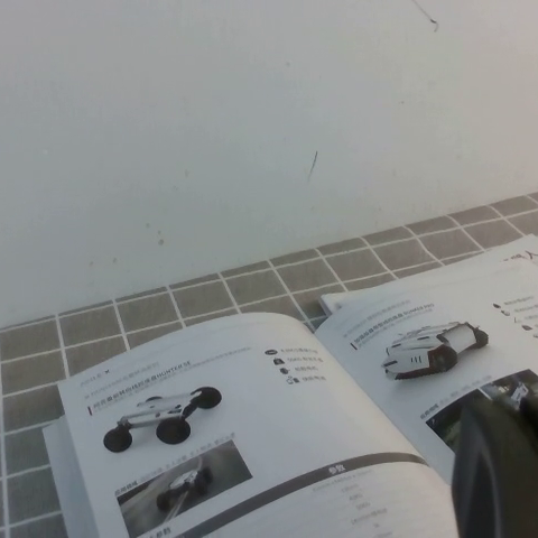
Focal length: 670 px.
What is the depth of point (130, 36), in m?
0.480
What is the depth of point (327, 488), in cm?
36.5
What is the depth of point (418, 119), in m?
0.636
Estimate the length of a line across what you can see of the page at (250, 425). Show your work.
Actual size ≈ 20.8 cm
Opposite edges: (69, 427), (392, 424)
Size in the image = sqrt((392 - 69)^2 + (427 - 424)^2) = 323 px
